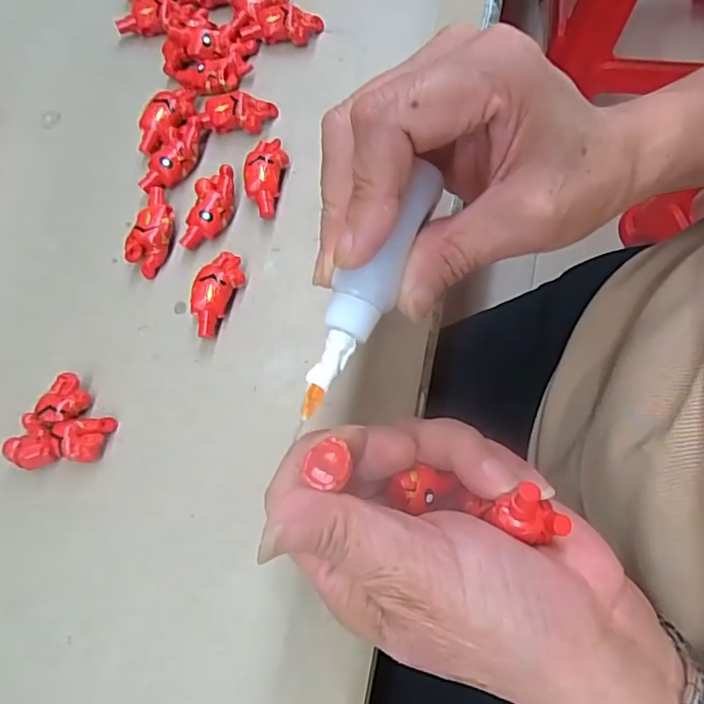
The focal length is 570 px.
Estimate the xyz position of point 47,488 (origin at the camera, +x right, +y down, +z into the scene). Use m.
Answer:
(-0.129, 0.058, 0.249)

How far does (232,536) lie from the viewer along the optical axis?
237mm

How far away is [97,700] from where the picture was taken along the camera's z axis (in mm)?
222

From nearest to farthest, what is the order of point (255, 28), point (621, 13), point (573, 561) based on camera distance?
point (573, 561) < point (255, 28) < point (621, 13)

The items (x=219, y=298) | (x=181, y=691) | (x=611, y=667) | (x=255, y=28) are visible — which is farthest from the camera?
(x=255, y=28)

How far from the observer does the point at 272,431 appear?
0.813 feet

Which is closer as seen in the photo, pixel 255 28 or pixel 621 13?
pixel 255 28

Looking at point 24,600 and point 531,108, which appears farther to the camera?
point 24,600

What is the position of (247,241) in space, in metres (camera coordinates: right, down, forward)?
(-0.050, -0.053, 0.274)

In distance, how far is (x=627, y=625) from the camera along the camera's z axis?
177 mm

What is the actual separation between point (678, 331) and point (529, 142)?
149 mm

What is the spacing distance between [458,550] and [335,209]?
0.372 feet

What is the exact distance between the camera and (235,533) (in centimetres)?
23.7

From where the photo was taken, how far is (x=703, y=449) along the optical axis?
0.226 m

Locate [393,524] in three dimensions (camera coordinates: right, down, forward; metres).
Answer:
(0.013, 0.053, 0.176)

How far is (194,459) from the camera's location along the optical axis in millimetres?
248

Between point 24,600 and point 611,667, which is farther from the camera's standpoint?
point 24,600

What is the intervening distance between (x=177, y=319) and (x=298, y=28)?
16.6 cm

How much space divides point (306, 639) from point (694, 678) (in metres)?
0.135

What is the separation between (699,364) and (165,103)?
280 millimetres

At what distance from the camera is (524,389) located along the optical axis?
1.149 ft

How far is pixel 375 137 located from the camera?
15.8 cm

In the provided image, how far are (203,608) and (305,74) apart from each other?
0.857 feet
